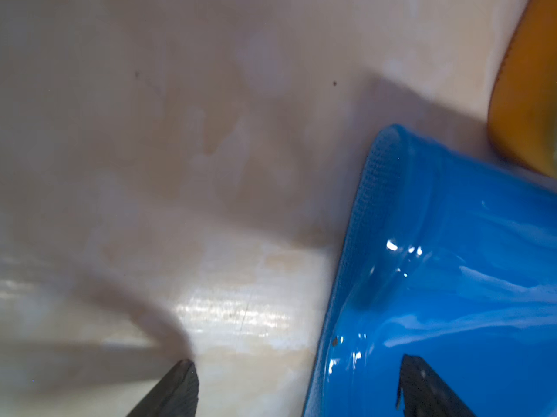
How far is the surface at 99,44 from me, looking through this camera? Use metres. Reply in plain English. Relative to the camera, the surface at 99,44 sits at a depth of 0.06 metres.
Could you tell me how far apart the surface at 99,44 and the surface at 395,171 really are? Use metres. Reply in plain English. The distance of the surface at 99,44 from the surface at 395,171 is about 0.08 metres.
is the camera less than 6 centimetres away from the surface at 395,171 Nope.
